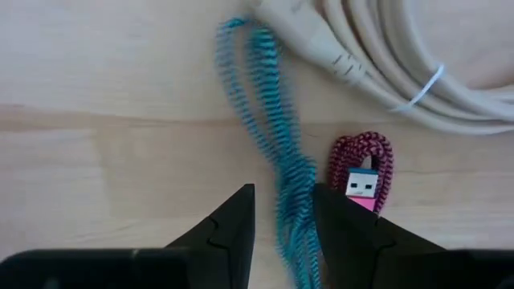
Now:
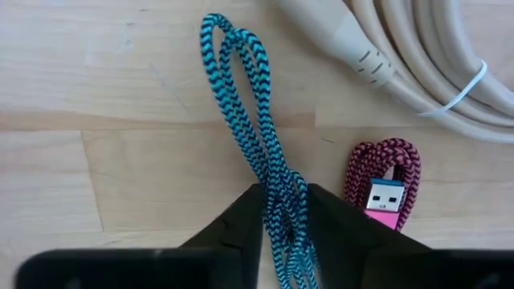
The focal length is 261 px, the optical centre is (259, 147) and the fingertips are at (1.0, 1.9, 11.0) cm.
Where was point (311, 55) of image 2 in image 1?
[292, 60]
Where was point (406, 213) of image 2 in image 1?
[382, 199]
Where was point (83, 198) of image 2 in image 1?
[94, 189]
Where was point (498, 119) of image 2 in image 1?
[460, 113]
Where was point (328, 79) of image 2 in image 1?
[309, 80]
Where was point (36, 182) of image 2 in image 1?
[53, 175]
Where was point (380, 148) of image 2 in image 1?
[357, 140]
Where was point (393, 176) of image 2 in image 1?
[372, 166]
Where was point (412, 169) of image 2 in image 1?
[384, 159]
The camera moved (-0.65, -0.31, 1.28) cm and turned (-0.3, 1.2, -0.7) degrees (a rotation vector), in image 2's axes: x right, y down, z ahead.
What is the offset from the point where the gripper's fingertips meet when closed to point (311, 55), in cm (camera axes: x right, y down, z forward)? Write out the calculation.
Match in image 1: (292, 60)
Lens distortion: small
Corrected for the turn = (292, 60) rotated by (0.3, -1.2, 0.7) degrees = (288, 59)
Shift in x = 288 - 311 = -23 px
Pixels from centre = 288 - 259 = 29 px
Depth = (focal length × move right - pixels from centre × move ahead) / shift = (261 × (-0.65) - 29 × 1.28) / (-23) = (-169.65 - 37.12) / (-23) = -206.77 / (-23) = 9.0 cm
Right of the camera = (x - centre x) × depth / focal length = (311 - 259) × 9.0 / 261 = 1.8 cm
Down from the camera = (y - centre y) × depth / focal length = (55 - 147) × 9.0 / 261 = -3.2 cm
Offset = (right, down, depth) - fingertips = (1.8, -3.2, 9.0) - (1.0, 1.9, 11.0) = (0.8, -5.1, -2.0) cm
Between the fingers? no
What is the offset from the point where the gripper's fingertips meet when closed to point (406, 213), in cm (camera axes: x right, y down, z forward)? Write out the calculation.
Match in image 1: (382, 199)
Lens distortion: small
Corrected for the turn = (382, 199) rotated by (0.3, -1.2, 0.7) degrees = (375, 199)
Shift in x = 375 - 406 = -31 px
Pixels from centre = 375 - 259 = 116 px
Depth = (focal length × move right - pixels from centre × move ahead) / shift = (261 × (-0.65) - 116 × 1.28) / (-31) = (-169.65 - 148.48) / (-31) = -318.13 / (-31) = 10.3 cm
Right of the camera = (x - centre x) × depth / focal length = (406 - 259) × 10.3 / 261 = 5.8 cm
Down from the camera = (y - centre y) × depth / focal length = (213 - 147) × 10.3 / 261 = 2.6 cm
Offset = (right, down, depth) - fingertips = (5.8, 2.6, 10.3) - (1.0, 1.9, 11.0) = (4.8, 0.7, -0.7) cm
Between the fingers? maybe
